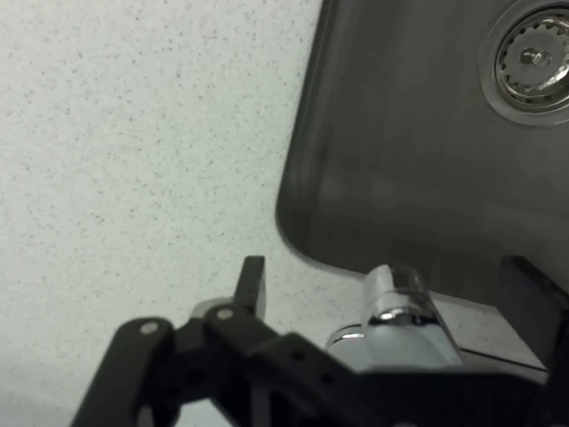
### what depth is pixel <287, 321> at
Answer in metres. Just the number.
0.33

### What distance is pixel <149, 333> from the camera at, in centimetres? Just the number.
11

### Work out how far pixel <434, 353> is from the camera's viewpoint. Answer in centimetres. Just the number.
14

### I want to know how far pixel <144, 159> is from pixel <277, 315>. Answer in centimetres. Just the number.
15

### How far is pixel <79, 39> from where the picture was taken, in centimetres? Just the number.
26

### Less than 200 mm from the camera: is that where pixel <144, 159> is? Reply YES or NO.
NO

